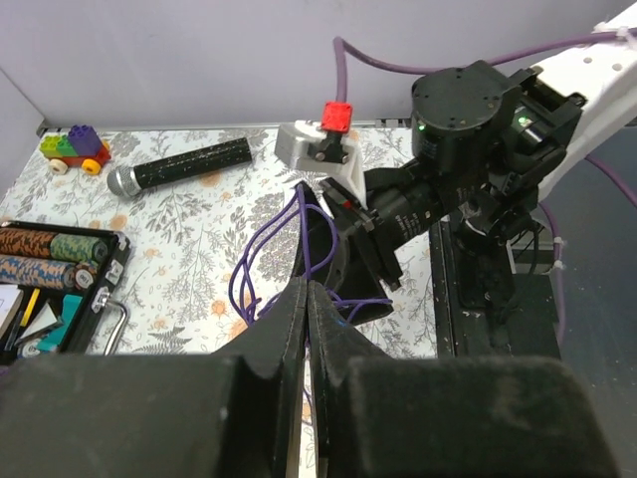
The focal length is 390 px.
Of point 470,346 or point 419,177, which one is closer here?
point 419,177

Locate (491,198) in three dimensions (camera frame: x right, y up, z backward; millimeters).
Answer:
(188, 46, -404)

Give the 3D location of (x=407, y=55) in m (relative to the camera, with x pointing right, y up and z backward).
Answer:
(0.153, 0.295, -0.611)

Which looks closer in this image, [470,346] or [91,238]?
[470,346]

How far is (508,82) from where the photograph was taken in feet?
0.840

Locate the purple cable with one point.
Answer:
[245, 263]

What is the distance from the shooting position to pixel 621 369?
0.435 metres

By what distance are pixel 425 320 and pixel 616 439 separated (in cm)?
22.2

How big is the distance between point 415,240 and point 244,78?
0.397 meters

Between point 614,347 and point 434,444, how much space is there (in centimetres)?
55.2

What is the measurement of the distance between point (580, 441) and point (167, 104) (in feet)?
2.593

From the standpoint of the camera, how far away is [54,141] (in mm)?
654

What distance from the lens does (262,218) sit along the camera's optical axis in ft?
1.932

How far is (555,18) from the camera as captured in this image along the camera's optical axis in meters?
0.544

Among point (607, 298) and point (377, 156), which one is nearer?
point (607, 298)

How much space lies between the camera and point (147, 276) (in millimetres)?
555

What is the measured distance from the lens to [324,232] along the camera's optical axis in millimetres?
343

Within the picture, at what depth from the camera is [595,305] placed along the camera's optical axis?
47.6 centimetres
